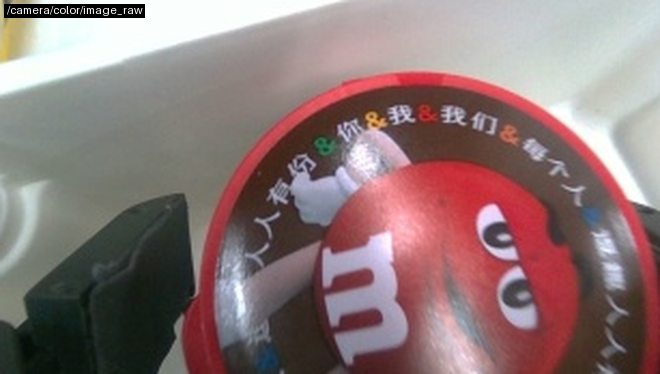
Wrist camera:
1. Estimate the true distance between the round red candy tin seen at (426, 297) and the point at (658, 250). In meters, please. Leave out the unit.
0.040
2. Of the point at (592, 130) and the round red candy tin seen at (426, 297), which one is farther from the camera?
point at (592, 130)
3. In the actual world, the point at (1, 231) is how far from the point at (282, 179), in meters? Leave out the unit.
0.047
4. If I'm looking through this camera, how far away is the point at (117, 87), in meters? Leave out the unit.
0.068
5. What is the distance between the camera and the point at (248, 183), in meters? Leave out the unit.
0.066
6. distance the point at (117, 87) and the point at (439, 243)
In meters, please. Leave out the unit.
0.051
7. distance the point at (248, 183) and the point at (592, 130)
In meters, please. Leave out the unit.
0.131
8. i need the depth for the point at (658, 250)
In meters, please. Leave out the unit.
0.070
